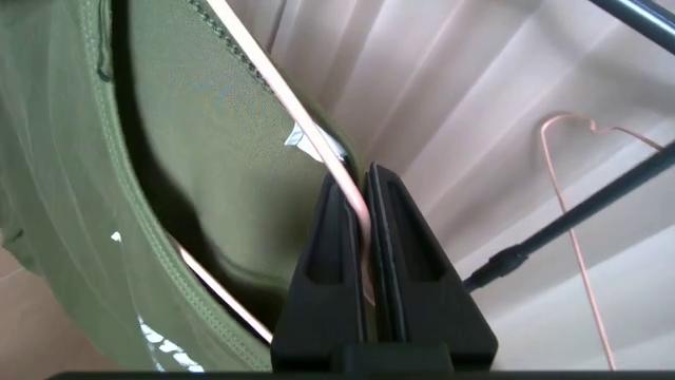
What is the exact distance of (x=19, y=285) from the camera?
0.925m

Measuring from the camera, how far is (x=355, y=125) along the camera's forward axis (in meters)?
0.721

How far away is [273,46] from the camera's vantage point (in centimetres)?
71.5
